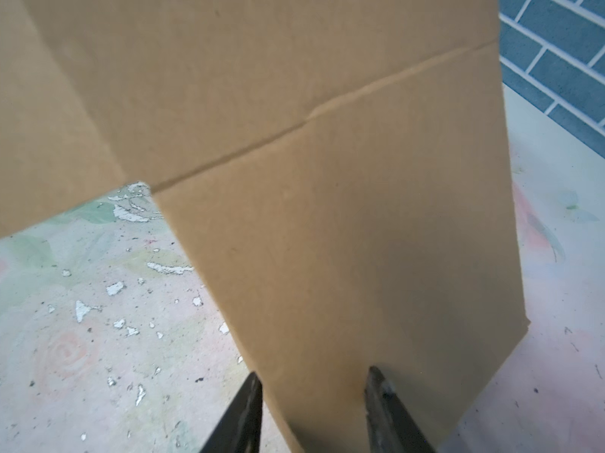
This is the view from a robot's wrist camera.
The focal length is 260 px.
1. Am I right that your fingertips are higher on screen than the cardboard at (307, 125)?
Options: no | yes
no
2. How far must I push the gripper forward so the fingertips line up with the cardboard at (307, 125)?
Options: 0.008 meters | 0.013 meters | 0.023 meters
0.023 meters
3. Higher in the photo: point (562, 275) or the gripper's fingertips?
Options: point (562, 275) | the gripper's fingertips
point (562, 275)
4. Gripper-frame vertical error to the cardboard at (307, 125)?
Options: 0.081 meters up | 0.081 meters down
0.081 meters up
